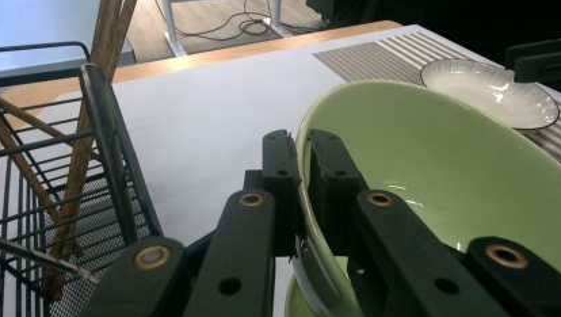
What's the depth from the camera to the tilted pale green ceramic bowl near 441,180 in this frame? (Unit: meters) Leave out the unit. 0.183
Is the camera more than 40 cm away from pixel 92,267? No
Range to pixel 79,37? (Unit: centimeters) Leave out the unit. 148.4
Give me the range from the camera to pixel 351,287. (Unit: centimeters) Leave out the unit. 7.1
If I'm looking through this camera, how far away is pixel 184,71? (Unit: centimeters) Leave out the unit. 46.1
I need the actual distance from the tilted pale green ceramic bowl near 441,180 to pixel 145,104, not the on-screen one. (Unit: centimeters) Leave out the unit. 36.2
